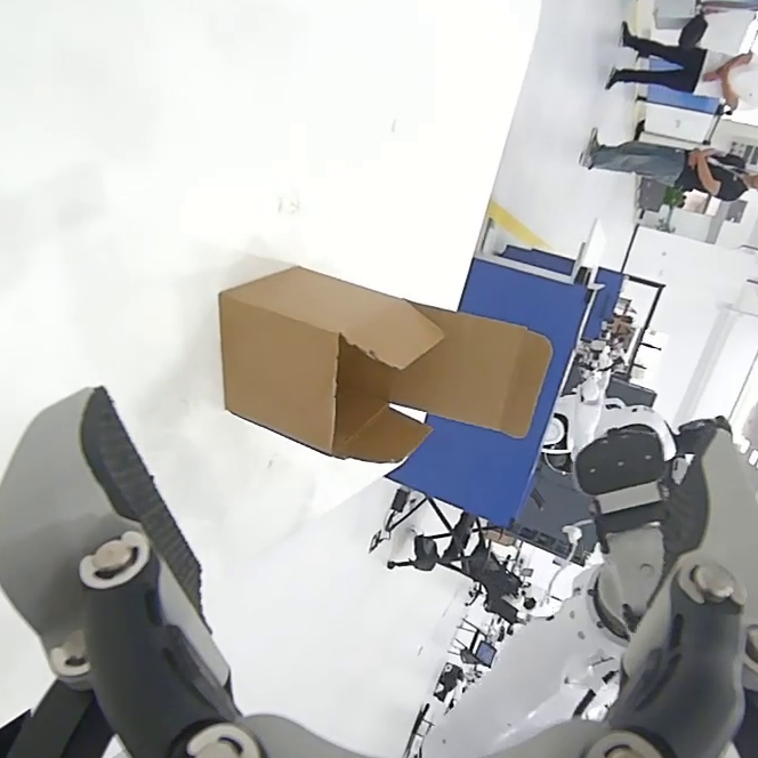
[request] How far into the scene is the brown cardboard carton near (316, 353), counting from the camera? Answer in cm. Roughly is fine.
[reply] 30cm
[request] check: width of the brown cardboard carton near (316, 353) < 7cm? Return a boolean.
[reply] False
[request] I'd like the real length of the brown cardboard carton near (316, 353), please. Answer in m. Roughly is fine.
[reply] 0.21m
